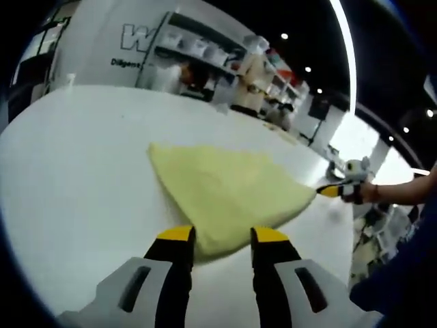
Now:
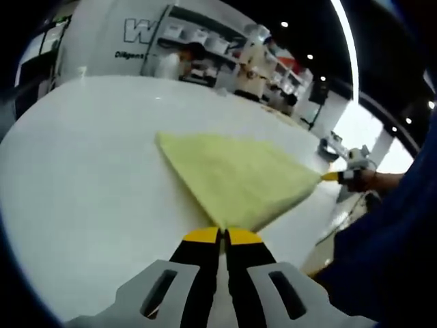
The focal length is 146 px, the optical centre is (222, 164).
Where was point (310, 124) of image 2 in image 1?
[309, 140]
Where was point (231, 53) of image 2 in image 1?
[230, 65]
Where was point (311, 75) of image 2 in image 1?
[308, 87]
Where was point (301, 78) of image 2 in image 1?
[298, 91]
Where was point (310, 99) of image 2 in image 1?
[309, 114]
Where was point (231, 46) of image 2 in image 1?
[230, 57]
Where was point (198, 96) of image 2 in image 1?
[199, 115]
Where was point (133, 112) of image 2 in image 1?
[117, 145]
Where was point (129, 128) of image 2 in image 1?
[110, 180]
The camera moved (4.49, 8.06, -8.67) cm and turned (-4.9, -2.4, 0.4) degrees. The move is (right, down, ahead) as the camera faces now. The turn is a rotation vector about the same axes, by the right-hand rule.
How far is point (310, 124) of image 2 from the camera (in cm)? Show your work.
Match in image 1: (309, 140)
Lens distortion: too large to triangulate
Depth ≈ 189.7 cm
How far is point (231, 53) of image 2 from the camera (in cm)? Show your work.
Match in image 1: (230, 65)
Lens distortion: too large to triangulate
Depth ≈ 222.1 cm
